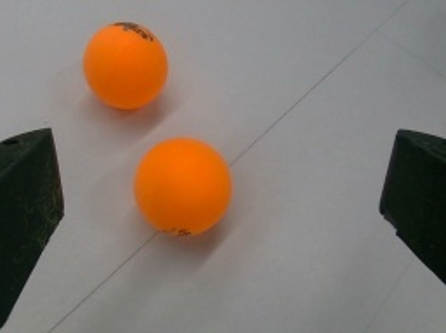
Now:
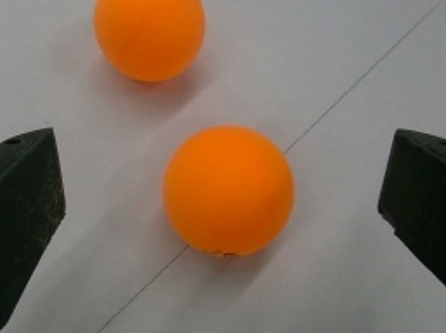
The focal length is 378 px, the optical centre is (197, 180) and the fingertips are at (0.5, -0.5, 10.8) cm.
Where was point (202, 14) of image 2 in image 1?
[165, 58]
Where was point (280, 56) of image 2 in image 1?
[232, 87]
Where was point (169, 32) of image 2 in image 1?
[139, 71]
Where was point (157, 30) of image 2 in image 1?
[129, 70]
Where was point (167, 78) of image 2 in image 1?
[140, 106]
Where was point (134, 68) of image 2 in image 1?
[114, 99]
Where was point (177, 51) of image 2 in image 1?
[147, 85]
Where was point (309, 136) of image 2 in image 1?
[256, 147]
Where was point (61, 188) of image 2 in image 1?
[59, 188]
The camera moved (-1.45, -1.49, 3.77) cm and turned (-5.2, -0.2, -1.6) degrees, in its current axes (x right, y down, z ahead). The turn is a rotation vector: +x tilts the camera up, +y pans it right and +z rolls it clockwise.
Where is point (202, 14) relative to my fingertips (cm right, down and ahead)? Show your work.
Match in image 1: (165, 58)
Lens distortion: small
With the camera's turn undone = (165, 58) rotated by (5.2, 0.2, 1.6) degrees = (169, 18)
Shift in x = 169 - 202 = -33 px
Pixels from centre = 169 - 197 = -28 px
Depth = (focal length × move right - pixels from centre × move ahead) / shift = (378 × (-1.45) - (-28) × 3.77) / (-33) = (-548.1 - (-105.56)) / (-33) = -442.54 / (-33) = 13.4 cm
Right of the camera = (x - centre x) × depth / focal length = (202 - 197) × 13.4 / 378 = 0.2 cm
Down from the camera = (y - centre y) × depth / focal length = (14 - 180) × 13.4 / 378 = -5.9 cm
From the fingertips = (right, down, depth) - fingertips = (0.2, -5.9, 13.4) - (0.5, -0.5, 10.8) = (-0.3, -5.4, 2.6) cm
Between the fingers? no
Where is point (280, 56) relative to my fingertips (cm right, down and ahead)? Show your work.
Match in image 1: (232, 87)
Lens distortion: small
With the camera's turn undone = (232, 87) rotated by (5.2, 0.2, 1.6) degrees = (237, 51)
Shift in x = 237 - 280 = -43 px
Pixels from centre = 237 - 197 = 40 px
Depth = (focal length × move right - pixels from centre × move ahead) / shift = (378 × (-1.45) - 40 × 3.77) / (-43) = (-548.1 - 150.8) / (-43) = -698.9 / (-43) = 16.3 cm
Right of the camera = (x - centre x) × depth / focal length = (280 - 197) × 16.3 / 378 = 3.6 cm
Down from the camera = (y - centre y) × depth / focal length = (56 - 180) × 16.3 / 378 = -5.3 cm
From the fingertips = (right, down, depth) - fingertips = (3.6, -5.3, 16.3) - (0.5, -0.5, 10.8) = (3.1, -4.8, 5.5) cm
Between the fingers? no
